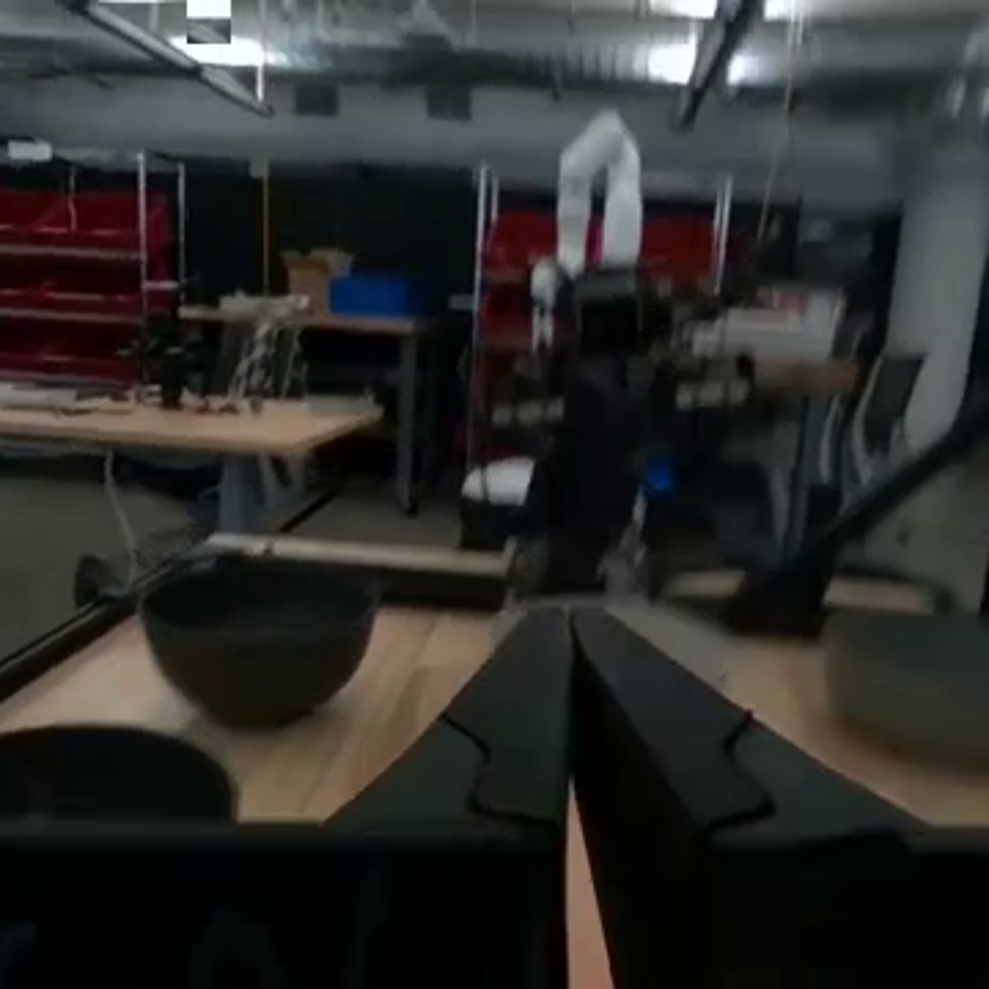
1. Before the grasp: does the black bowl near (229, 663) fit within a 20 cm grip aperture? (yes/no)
yes
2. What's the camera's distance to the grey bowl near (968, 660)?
Around 65.7 cm.
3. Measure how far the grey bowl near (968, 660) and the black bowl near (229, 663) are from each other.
Somewhere around 52.4 cm.
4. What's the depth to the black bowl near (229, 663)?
51.2 cm or so.
